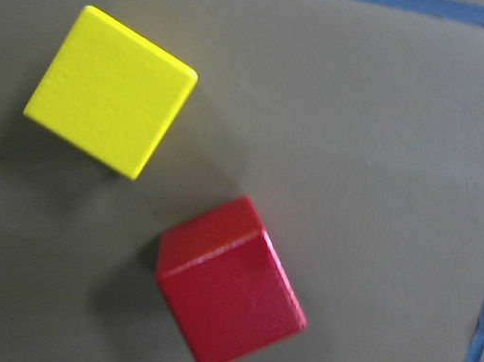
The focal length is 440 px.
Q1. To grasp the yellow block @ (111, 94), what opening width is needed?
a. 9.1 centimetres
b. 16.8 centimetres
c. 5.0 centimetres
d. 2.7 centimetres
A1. c.

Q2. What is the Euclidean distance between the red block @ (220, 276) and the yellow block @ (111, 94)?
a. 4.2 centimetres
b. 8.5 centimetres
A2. b.

